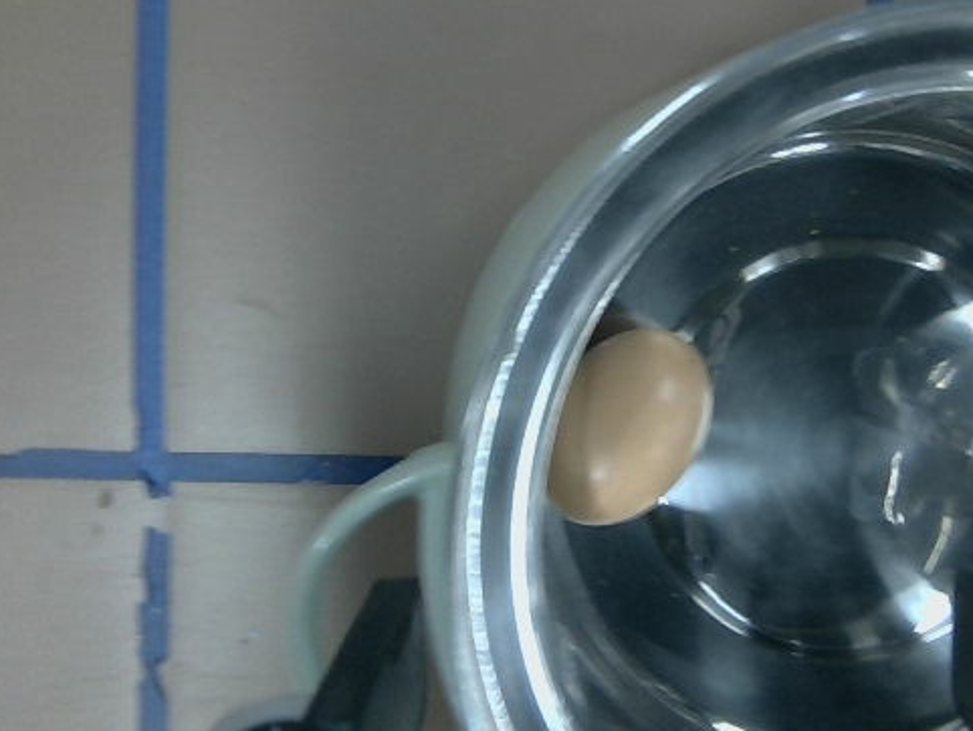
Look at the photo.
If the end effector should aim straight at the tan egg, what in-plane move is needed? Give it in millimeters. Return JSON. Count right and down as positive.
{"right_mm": -6, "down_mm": -10}
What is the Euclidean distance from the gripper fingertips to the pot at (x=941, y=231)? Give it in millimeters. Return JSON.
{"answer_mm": 174}
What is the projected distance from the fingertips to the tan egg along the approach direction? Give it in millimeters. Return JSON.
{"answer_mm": 93}
